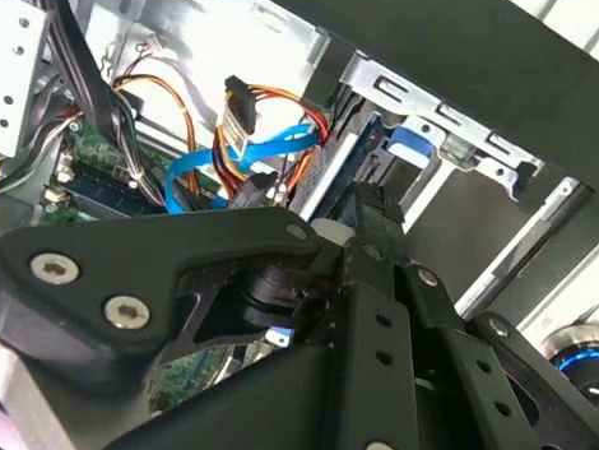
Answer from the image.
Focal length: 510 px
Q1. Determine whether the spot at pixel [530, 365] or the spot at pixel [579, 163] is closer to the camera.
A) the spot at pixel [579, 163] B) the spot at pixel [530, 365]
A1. B

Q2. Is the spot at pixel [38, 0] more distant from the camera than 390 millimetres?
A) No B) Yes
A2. A

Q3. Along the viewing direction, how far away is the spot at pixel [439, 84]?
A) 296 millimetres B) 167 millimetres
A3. B

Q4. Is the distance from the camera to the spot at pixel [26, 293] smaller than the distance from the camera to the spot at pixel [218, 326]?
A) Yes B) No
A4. A

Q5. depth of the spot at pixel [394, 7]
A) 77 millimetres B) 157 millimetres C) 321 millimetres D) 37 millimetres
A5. B

